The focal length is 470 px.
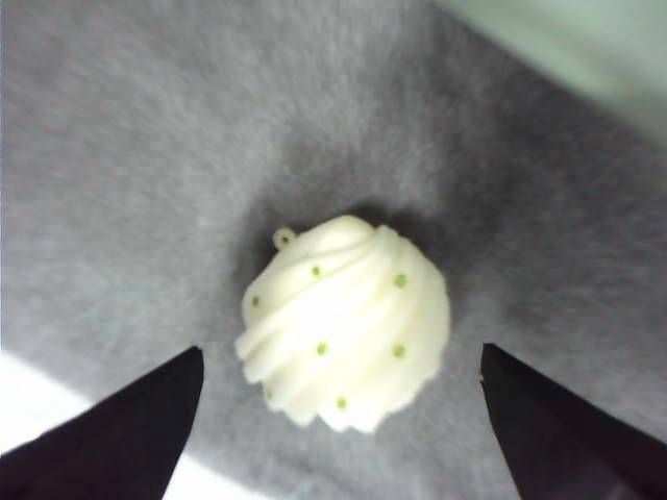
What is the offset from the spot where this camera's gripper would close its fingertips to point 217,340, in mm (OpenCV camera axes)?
(-38, -2, 17)

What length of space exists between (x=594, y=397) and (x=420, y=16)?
0.123 m

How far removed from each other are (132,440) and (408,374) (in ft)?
0.197

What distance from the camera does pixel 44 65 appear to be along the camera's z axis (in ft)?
0.424

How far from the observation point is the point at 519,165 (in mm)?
133

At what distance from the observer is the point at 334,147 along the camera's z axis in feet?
0.433

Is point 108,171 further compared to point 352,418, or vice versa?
point 108,171

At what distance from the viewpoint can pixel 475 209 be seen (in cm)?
13.5

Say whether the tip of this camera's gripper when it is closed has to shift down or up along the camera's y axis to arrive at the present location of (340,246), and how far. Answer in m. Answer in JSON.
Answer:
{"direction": "up", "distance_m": 0.030}

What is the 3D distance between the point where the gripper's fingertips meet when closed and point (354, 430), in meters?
0.036

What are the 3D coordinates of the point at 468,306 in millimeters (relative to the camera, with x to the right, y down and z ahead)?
(37, 17, 139)

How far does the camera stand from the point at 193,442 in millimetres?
146

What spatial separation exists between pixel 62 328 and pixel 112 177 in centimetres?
4.8

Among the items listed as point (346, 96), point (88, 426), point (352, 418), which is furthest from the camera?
point (346, 96)

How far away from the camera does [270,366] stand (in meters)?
0.114

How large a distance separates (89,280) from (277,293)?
0.061m

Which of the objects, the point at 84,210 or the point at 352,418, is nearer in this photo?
the point at 352,418

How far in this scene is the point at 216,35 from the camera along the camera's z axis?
0.420 ft

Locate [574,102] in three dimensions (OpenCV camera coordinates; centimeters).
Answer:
(6.4, -4.0, 13.0)

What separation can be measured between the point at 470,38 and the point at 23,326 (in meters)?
0.153

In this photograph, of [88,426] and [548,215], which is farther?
[548,215]

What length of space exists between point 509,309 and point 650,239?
4.5 centimetres

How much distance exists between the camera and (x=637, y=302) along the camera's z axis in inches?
5.47

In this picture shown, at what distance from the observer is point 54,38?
0.420 ft

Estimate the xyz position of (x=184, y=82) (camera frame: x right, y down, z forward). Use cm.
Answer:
(-4.3, -4.6, 13.0)

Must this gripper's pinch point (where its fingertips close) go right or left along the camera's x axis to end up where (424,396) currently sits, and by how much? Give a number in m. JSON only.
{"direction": "right", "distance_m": 0.024}

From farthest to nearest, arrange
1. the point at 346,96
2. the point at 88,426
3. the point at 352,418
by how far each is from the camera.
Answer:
1. the point at 346,96
2. the point at 352,418
3. the point at 88,426
